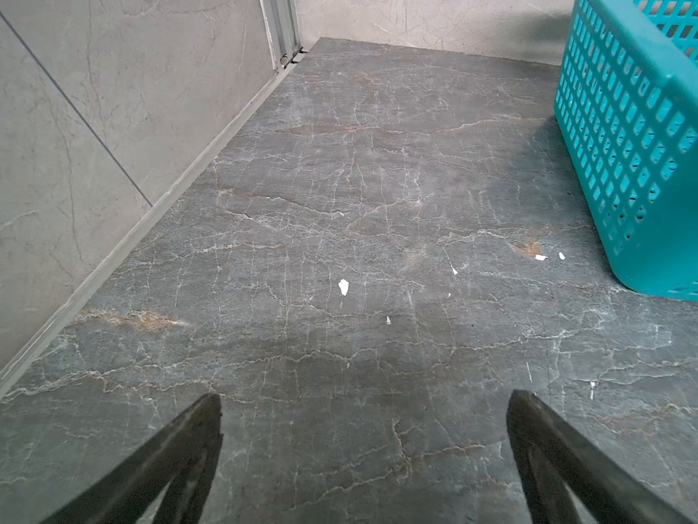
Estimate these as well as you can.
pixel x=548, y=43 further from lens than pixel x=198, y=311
Yep.

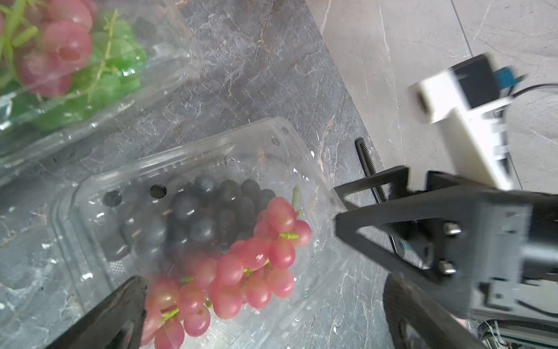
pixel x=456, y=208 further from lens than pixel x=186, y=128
Nope.

